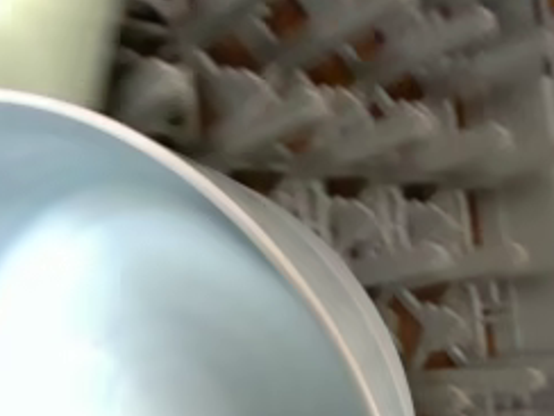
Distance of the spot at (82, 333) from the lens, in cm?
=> 15.0
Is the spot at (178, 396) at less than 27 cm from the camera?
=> Yes.
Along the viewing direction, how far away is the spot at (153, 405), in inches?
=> 5.8
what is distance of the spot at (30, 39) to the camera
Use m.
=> 0.174
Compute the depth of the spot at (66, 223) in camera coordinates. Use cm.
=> 14.3
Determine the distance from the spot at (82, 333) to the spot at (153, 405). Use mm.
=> 20
